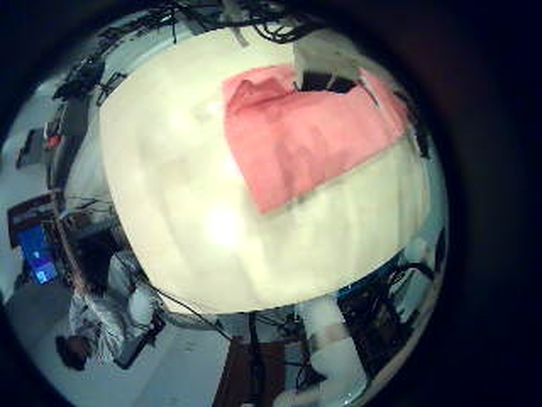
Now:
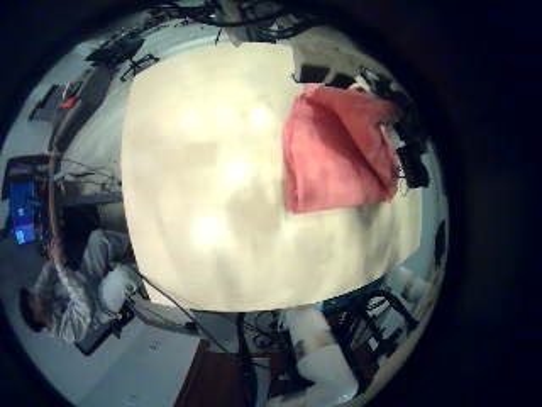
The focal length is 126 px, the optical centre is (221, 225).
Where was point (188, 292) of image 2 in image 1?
[201, 299]
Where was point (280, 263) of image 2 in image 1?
[281, 262]
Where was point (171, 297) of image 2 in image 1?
[190, 307]
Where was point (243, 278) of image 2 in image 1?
[247, 282]
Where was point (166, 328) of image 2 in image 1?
[198, 328]
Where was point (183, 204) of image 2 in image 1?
[175, 223]
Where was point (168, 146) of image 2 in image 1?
[147, 171]
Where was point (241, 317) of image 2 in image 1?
[252, 317]
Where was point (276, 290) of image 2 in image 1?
[283, 288]
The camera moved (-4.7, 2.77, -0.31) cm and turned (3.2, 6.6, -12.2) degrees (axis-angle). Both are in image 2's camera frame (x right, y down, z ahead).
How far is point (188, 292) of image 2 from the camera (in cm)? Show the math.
Same point in image 1: (201, 299)
Lens distortion: too large to triangulate
Estimated depth ≈ 27.8 cm
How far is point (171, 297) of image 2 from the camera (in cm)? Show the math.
Same point in image 1: (190, 307)
Lens distortion: too large to triangulate
Estimated depth ≈ 29.2 cm
